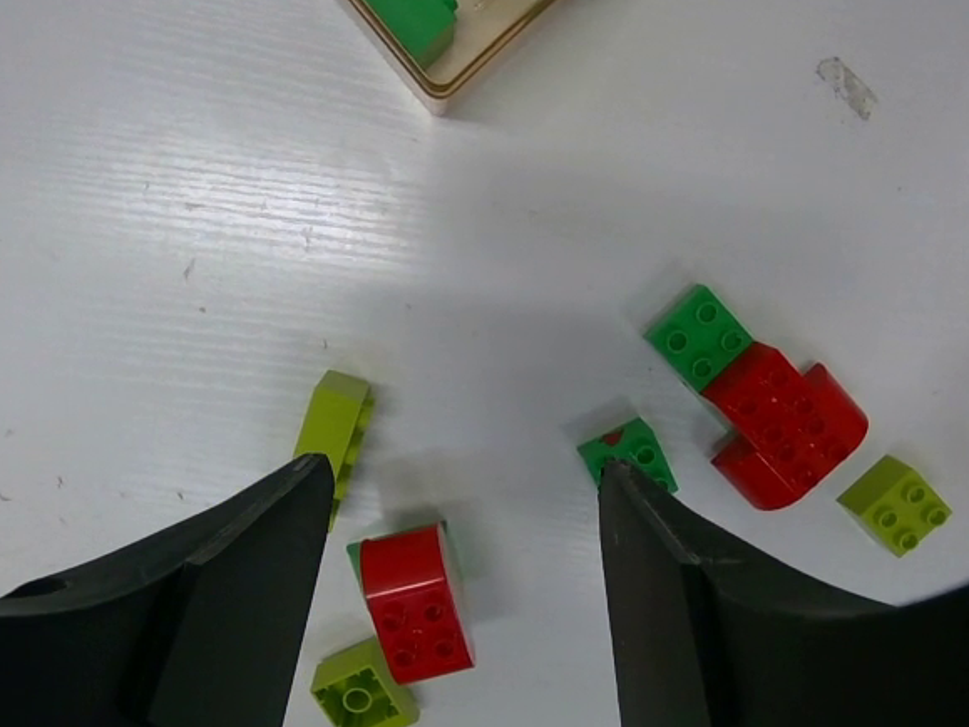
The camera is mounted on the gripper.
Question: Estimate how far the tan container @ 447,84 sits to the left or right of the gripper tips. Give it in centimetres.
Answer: Left: 0.5 cm

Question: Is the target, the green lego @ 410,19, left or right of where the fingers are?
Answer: Left

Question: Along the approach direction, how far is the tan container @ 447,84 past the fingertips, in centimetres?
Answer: Approx. 11.4 cm

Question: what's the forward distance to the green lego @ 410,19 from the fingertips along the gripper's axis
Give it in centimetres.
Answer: Approx. 15.5 cm

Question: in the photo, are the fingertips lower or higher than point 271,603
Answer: Higher

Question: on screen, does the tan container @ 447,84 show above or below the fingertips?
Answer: Above

